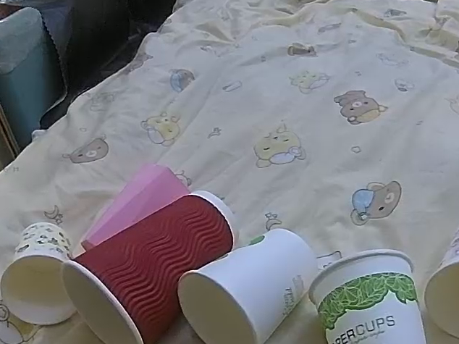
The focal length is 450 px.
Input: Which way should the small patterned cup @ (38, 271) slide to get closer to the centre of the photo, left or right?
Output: Right
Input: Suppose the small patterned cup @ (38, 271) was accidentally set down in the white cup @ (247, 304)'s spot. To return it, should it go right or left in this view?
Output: Left
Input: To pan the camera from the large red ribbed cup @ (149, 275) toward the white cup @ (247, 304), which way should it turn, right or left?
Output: Right
